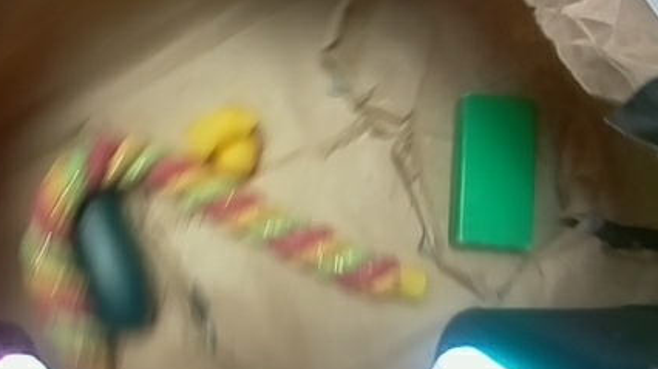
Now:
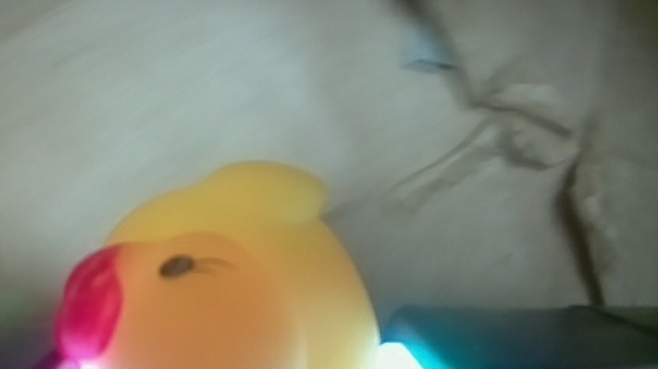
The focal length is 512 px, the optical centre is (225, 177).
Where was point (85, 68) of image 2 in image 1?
[192, 84]
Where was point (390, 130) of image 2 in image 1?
[317, 117]
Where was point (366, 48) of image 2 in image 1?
[310, 82]
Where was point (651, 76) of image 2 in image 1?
[444, 98]
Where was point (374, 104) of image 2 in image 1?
[311, 105]
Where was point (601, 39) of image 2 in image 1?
[419, 81]
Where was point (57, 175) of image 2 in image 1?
[177, 127]
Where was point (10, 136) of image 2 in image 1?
[159, 110]
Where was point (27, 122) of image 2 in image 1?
[166, 105]
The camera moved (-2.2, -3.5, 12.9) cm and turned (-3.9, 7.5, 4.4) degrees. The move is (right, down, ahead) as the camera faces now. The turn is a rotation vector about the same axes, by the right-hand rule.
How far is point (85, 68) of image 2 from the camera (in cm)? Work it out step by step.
In image 1: (192, 84)
Lens distortion: small
With the camera's turn undone = (192, 84) rotated by (3.9, -7.5, -4.4) degrees = (114, 51)
Parallax in x = 114 - 85 = 29 px
Pixels from centre = 114 - 225 = -111 px
Depth = (focal length * move right - pixels from centre * move ahead) / parallax = (512 * (-2.2) - (-111) * 12.9) / 29 = (-1126.4 - (-1431.9)) / 29 = 305.5 / 29 = 10.5 cm
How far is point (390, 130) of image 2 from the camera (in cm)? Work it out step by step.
In image 1: (317, 117)
Lens distortion: small
With the camera's turn undone = (317, 117) rotated by (3.9, -7.5, -4.4) degrees = (244, 78)
Parallax in x = 244 - 390 = -146 px
Pixels from centre = 244 - 225 = 19 px
Depth = (focal length * move right - pixels from centre * move ahead) / parallax = (512 * (-2.2) - 19 * 12.9) / (-146) = (-1126.4 - 245.1) / (-146) = -1371.5 / (-146) = 9.4 cm
